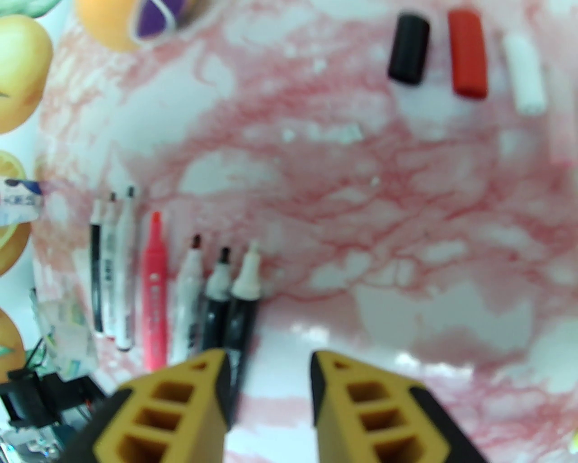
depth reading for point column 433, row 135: 105 millimetres.
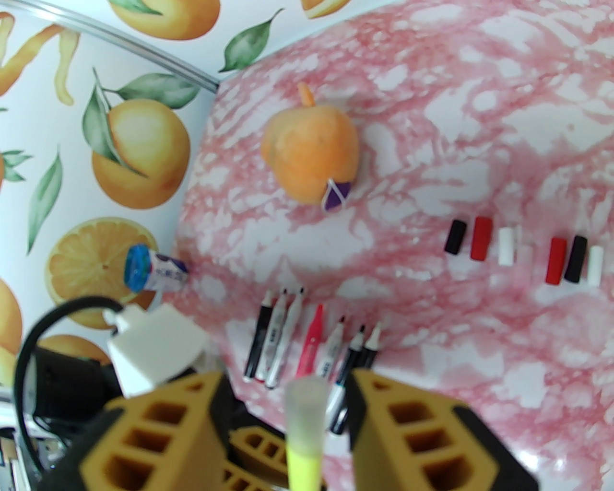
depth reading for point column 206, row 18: 548 millimetres.
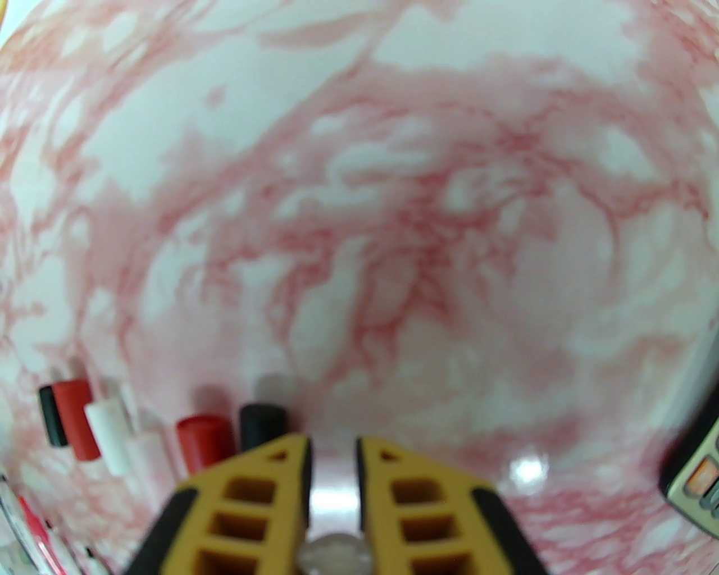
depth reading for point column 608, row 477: 83 millimetres.
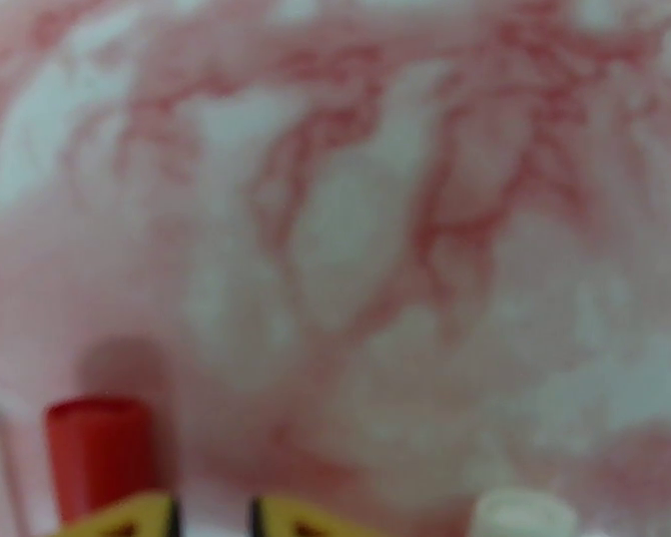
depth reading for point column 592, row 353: 101 millimetres.
